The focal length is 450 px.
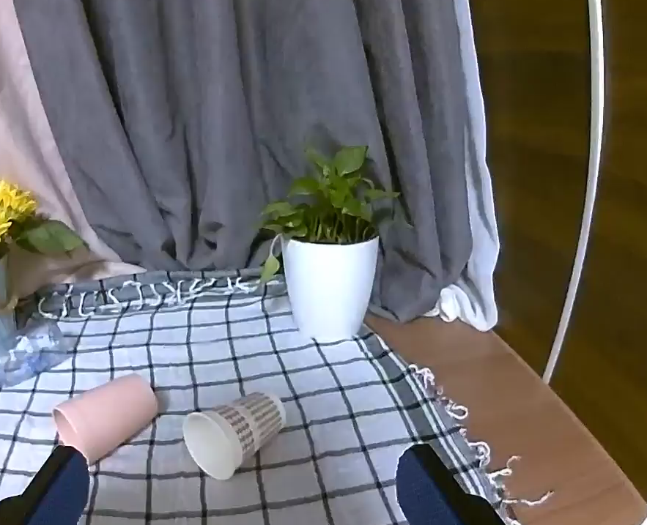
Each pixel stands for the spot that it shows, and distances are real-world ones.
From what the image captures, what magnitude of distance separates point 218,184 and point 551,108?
0.503m

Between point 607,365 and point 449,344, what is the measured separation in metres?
0.261

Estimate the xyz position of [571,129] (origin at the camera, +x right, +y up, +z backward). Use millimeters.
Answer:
(319, 176, -497)

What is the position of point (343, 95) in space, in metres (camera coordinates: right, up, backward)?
(0.037, 0.252, -0.651)

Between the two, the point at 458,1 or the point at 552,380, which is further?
the point at 458,1

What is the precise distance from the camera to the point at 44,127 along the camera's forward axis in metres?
0.656

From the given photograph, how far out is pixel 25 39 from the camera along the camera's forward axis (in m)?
0.575

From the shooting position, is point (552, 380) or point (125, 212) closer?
point (552, 380)

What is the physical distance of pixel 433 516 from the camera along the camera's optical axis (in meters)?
0.087

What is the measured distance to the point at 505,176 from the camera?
64.8cm

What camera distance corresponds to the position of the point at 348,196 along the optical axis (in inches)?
23.02

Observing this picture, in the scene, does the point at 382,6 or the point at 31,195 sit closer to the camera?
the point at 382,6

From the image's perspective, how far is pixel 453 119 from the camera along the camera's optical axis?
2.041 feet

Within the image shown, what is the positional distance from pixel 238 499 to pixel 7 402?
365 millimetres

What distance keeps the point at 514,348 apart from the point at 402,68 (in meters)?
0.443

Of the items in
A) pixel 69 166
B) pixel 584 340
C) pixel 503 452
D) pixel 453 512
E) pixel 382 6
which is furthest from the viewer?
pixel 69 166

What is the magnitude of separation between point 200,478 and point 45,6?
714 mm

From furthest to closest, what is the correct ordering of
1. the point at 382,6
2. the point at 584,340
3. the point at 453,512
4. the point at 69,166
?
the point at 69,166 > the point at 382,6 > the point at 584,340 > the point at 453,512

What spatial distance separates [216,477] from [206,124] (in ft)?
1.622

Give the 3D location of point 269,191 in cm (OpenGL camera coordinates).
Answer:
(-9.2, 12.6, -78.5)

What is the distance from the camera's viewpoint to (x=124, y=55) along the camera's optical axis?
1.927 ft

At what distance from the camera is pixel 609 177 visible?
0.446 m

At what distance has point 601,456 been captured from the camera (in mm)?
443
